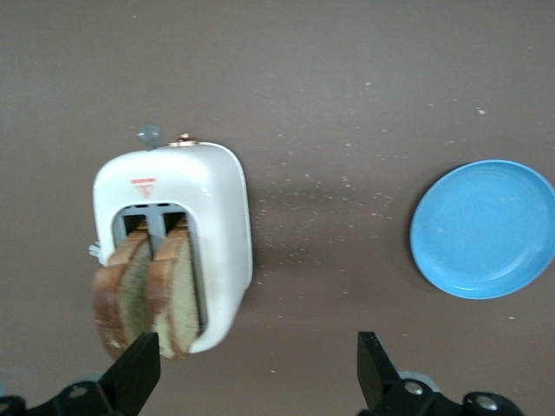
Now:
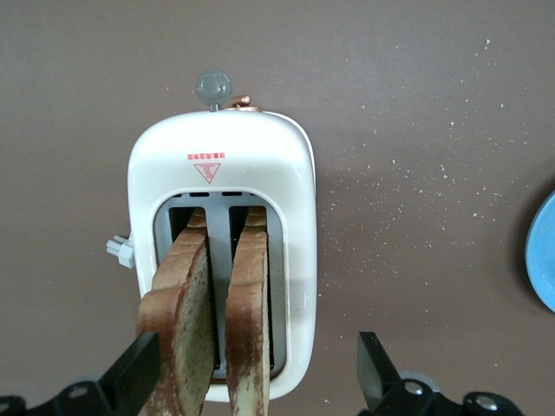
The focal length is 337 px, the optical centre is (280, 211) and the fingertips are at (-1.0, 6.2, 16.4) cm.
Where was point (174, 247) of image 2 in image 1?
[124, 241]
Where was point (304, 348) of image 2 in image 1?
[223, 313]
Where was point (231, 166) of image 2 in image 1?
[160, 187]
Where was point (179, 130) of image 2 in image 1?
[126, 164]
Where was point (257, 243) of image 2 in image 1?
[178, 236]
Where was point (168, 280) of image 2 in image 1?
[116, 260]
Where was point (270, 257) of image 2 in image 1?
[192, 247]
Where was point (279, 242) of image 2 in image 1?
[196, 236]
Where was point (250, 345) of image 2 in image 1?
[160, 294]
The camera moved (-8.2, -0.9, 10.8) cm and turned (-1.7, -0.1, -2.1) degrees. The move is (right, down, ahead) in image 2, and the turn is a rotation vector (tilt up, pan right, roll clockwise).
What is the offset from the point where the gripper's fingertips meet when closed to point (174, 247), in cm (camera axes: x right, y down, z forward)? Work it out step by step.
Match in image 1: (124, 241)
Lens distortion: small
Without the rotation = (124, 241) rotated by (1.7, 0.1, 2.1) degrees = (124, 225)
Disparity in x = 124 - 174 = -50 px
Pixels from centre = 124 - 280 = -156 px
Depth = (focal length · move right - pixels from centre · move ahead) / disparity = (337 · (-8.2) - (-156) · 10.8) / (-50) = (-2763.4 - (-1684.8)) / (-50) = -1078.6 / (-50) = 21.6 cm
Right of the camera = (x - centre x) · depth / focal length = (174 - 280) · 21.6 / 337 = -6.8 cm
Down from the camera = (y - centre y) · depth / focal length = (247 - 211) · 21.6 / 337 = 2.3 cm
Offset = (right, down, depth) - fingertips = (-6.8, 2.3, 21.6) - (-1.0, 6.2, 16.4) = (-5.8, -3.9, 5.2) cm
Between the fingers? no
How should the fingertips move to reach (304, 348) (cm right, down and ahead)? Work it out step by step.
Match in image 1: (223, 313)
Lens distortion: small
Without the rotation = (223, 313) rotated by (1.7, 0.1, 2.1) degrees = (221, 300)
Disparity in x = 221 - 304 = -83 px
Pixels from centre = 221 - 280 = -59 px
Depth = (focal length · move right - pixels from centre · move ahead) / disparity = (337 · (-8.2) - (-59) · 10.8) / (-83) = (-2763.4 - (-637.2)) / (-83) = -2126.2 / (-83) = 25.6 cm
Right of the camera = (x - centre x) · depth / focal length = (304 - 280) · 25.6 / 337 = 1.8 cm
Down from the camera = (y - centre y) · depth / focal length = (348 - 211) · 25.6 / 337 = 10.4 cm
Offset = (right, down, depth) - fingertips = (1.8, 10.4, 25.6) - (-1.0, 6.2, 16.4) = (2.8, 4.2, 9.2) cm
Between the fingers? no
